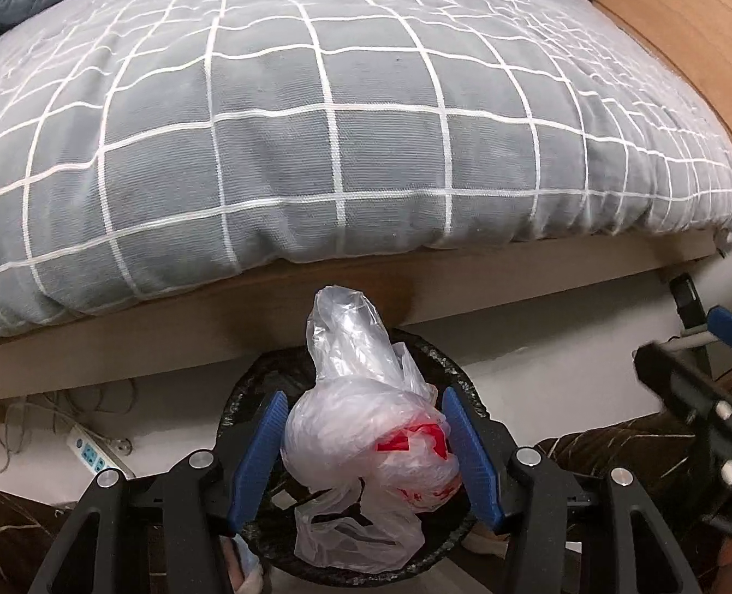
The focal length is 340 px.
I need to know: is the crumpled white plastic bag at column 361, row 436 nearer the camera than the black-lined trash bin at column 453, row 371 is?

yes

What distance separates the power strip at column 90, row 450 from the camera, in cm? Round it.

42 cm

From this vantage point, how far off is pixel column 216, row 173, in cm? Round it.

11 cm

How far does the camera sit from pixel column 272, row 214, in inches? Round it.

5 in

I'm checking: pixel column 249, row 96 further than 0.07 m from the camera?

yes

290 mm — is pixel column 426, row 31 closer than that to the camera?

yes

